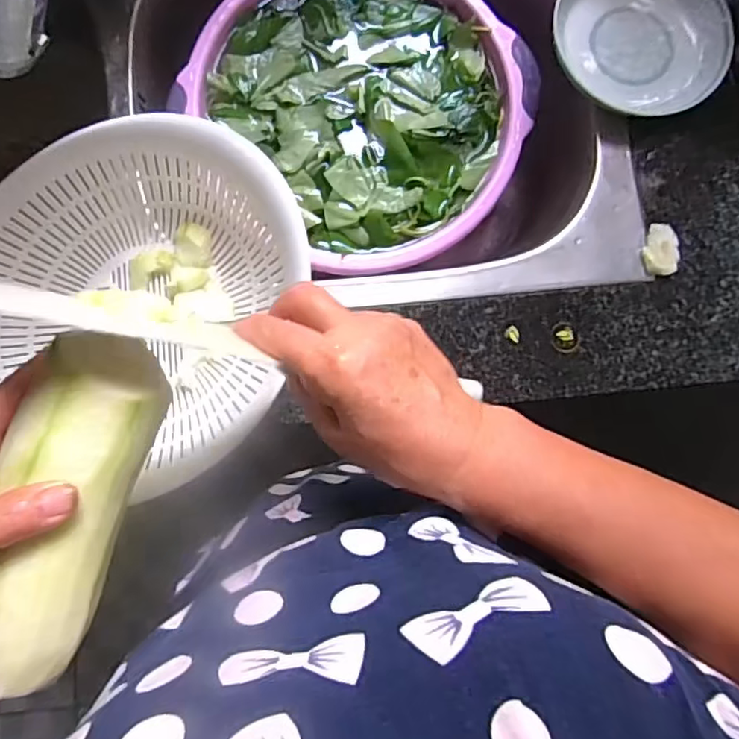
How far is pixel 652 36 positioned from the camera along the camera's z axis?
0.519m

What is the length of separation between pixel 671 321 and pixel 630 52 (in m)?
0.240

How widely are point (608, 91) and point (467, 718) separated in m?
0.504

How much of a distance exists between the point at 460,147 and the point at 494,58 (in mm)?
95

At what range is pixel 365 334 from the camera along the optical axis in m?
0.297

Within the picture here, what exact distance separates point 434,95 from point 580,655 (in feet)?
1.659

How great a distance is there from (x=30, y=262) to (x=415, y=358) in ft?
1.072

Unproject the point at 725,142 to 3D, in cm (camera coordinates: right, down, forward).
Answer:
(31.0, -20.3, 53.3)

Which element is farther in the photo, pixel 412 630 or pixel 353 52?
pixel 353 52

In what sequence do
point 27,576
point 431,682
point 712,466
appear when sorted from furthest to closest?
point 712,466
point 27,576
point 431,682

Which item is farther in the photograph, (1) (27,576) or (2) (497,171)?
(2) (497,171)

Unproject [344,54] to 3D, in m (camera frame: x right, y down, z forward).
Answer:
(-0.026, -0.316, 0.558)

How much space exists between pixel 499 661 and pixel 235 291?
1.124 feet

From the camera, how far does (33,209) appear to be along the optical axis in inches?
16.38

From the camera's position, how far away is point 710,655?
0.967 ft

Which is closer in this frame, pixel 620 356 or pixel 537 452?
pixel 537 452

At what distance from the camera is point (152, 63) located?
531 mm

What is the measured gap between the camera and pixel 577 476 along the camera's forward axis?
11.73 inches

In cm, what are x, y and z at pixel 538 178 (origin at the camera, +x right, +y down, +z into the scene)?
(17.9, -20.8, 63.6)

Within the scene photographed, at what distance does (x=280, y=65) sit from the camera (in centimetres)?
55.2

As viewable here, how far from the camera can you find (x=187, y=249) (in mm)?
472

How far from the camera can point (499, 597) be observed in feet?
0.797

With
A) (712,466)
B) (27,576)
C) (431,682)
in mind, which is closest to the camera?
(431,682)
